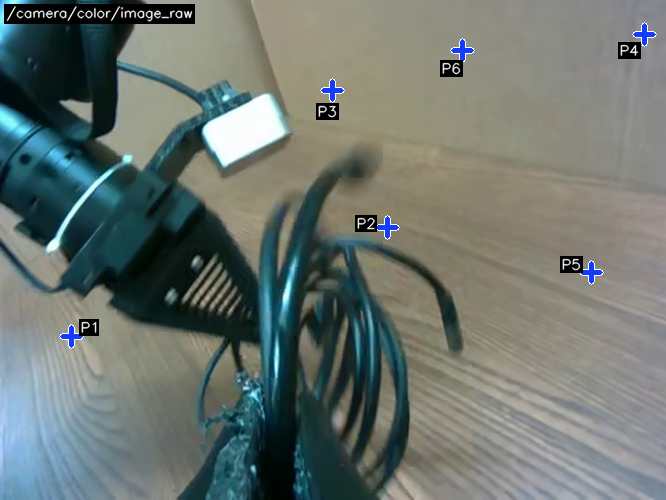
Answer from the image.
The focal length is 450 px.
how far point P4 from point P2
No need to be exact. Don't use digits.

Twenty-nine centimetres.

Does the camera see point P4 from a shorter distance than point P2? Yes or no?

Yes.

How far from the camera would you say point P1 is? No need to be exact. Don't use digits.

Fifty-seven centimetres.

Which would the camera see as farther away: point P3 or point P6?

Point P3.

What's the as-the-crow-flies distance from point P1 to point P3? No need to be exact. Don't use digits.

Fifty-eight centimetres.

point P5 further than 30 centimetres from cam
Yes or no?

Yes.

